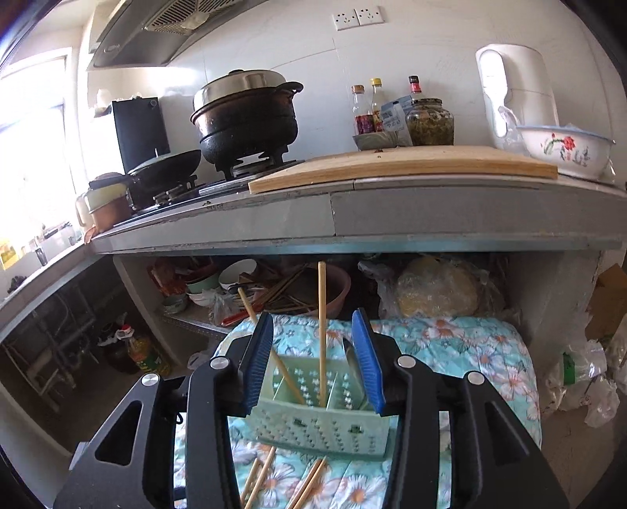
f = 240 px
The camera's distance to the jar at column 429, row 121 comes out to 45.2 cm.
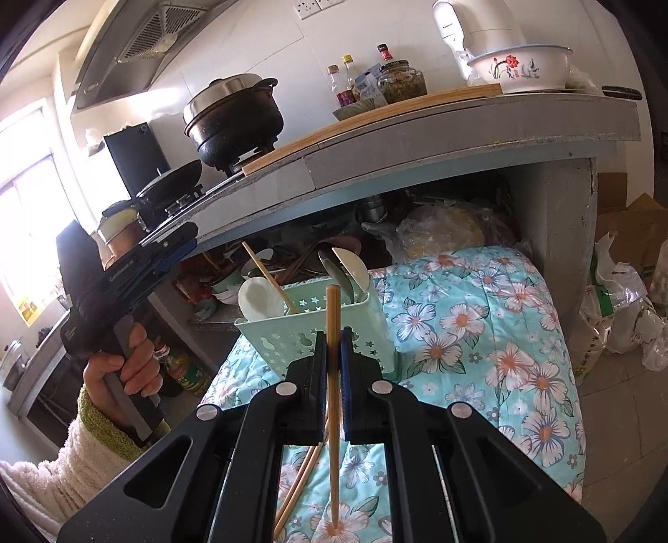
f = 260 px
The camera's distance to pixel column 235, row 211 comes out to 46.5 cm.
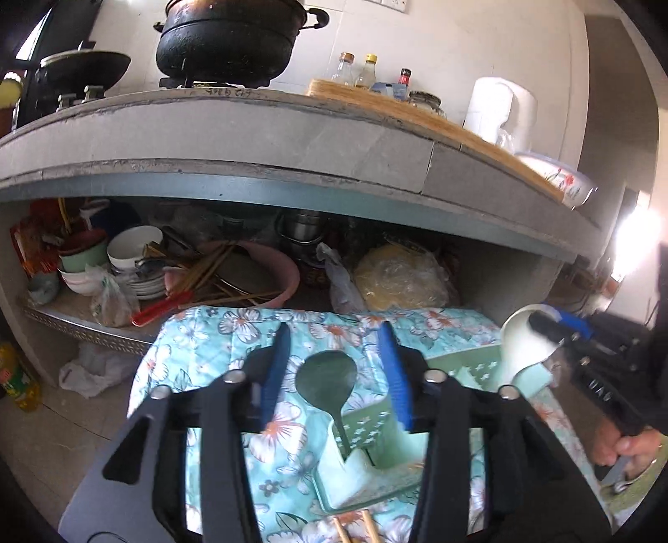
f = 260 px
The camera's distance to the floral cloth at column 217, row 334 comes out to 28.7 cm.
